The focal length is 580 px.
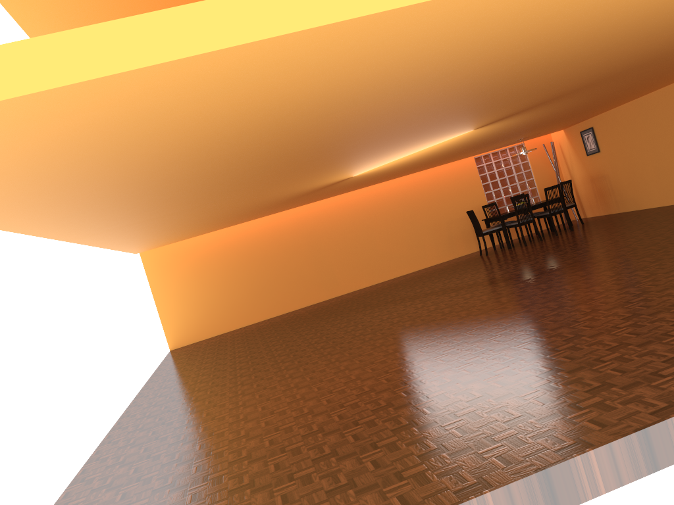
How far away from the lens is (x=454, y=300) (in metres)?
6.24

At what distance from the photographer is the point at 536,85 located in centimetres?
470

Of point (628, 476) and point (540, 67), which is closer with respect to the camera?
point (628, 476)

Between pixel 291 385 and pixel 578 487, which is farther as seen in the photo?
pixel 291 385

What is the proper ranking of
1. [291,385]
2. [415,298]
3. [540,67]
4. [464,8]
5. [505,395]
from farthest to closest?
[415,298] → [291,385] → [540,67] → [505,395] → [464,8]

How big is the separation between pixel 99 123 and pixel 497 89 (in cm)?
301

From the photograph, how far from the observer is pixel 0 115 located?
1913mm

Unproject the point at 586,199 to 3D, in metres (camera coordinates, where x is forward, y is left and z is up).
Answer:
(10.89, -4.65, 0.99)

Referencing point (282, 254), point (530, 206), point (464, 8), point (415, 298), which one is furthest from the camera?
point (282, 254)

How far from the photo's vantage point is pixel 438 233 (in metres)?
10.9

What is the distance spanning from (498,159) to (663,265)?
21.6ft

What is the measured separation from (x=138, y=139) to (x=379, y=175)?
623 centimetres

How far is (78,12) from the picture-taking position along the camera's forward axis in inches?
251

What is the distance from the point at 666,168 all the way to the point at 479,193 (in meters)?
3.20

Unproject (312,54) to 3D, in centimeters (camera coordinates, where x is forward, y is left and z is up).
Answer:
(226, 10, 77)

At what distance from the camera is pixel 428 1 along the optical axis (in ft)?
6.77

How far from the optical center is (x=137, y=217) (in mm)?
5327

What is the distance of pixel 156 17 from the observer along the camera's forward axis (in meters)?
1.89

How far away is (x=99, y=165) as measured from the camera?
2966 millimetres

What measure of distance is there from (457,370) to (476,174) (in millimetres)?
7955

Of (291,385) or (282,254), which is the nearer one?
(291,385)

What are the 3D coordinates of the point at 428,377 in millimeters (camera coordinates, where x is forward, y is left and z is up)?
(3665, -577, -787)

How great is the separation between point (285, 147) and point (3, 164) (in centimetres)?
194
